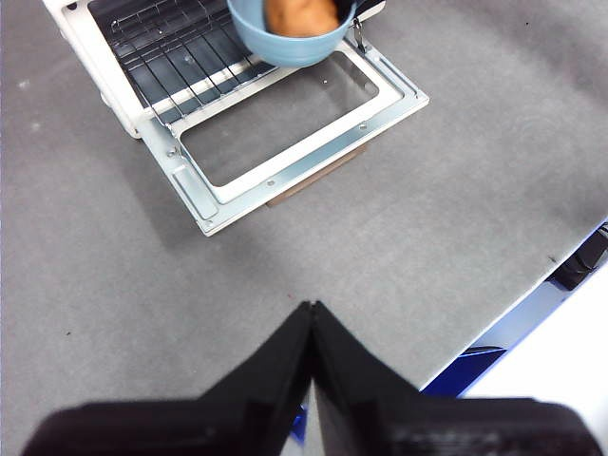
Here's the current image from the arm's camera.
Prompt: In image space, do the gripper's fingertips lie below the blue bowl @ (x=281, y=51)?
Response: yes

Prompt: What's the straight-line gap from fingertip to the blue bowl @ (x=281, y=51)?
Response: approx. 15 inches

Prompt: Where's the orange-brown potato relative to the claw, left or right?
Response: left

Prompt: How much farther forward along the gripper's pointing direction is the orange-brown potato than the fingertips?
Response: approx. 15 inches

